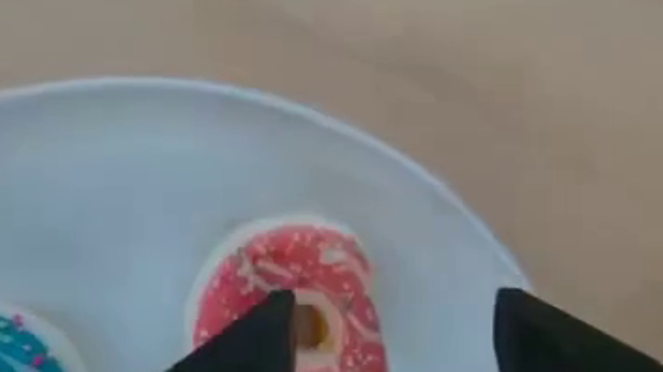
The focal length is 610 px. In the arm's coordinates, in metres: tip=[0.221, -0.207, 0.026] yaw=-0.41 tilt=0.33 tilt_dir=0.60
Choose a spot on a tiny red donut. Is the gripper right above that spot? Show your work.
Tiny red donut: pixel (294, 253)
Going straight down, the gripper lands at: (373, 299)
Offset right in the picture ≈ -0.017 m
Offset up in the picture ≈ 0.010 m
Picture right, in the arm's axes = (cos(yaw), sin(yaw)) = (cos(-0.41), sin(-0.41)) = (0.917, -0.399)
Picture up, in the arm's axes = (-sin(yaw), cos(yaw)) = (0.399, 0.917)
Move = offset right * picture right + offset up * picture up = -0.017 * (0.917, -0.399) + 0.010 * (0.399, 0.917) = (-0.012, 0.016) m
Target = tip + move = (0.221, -0.207) + (-0.012, 0.016) = (0.209, -0.191) m
Distance to move = sqrt((-0.012)^2 + 0.016^2) = 0.02000 m
Lined up (within 0.02 m)? 0.02000 >= 0.02, so no
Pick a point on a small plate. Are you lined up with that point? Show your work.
Small plate: pixel (49, 197)
Going straight down, the gripper lands at: (373, 299)
Offset right in the picture ≈ -0.065 m
Offset up in the picture ≈ 0.022 m
Picture right, in the arm's axes = (cos(yaw), sin(yaw)) = (cos(-0.41), sin(-0.41)) = (0.917, -0.399)
Picture up, in the arm's axes = (-sin(yaw), cos(yaw)) = (0.399, 0.917)
Move = offset right * picture right + offset up * picture up = -0.065 * (0.917, -0.399) + 0.022 * (0.399, 0.917) = (-0.051, 0.046) m
Target = tip + move = (0.221, -0.207) + (-0.051, 0.046) = (0.170, -0.161) m
Distance to move = sqrt((-0.051)^2 + 0.046^2) = 0.069 m
Lined up (within 0.02 m)? 0.069 >= 0.02, so no
